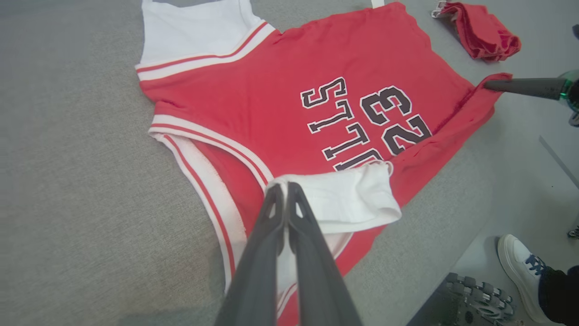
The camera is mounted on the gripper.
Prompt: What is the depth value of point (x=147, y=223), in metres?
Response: 0.161 m

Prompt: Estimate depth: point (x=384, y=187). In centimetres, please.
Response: 15.7 cm

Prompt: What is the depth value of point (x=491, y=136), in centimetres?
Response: 33.8 cm

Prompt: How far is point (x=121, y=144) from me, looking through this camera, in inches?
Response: 6.9 in

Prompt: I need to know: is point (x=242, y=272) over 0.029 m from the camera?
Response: yes

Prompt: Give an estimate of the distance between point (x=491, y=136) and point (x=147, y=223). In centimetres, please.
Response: 46.9 cm

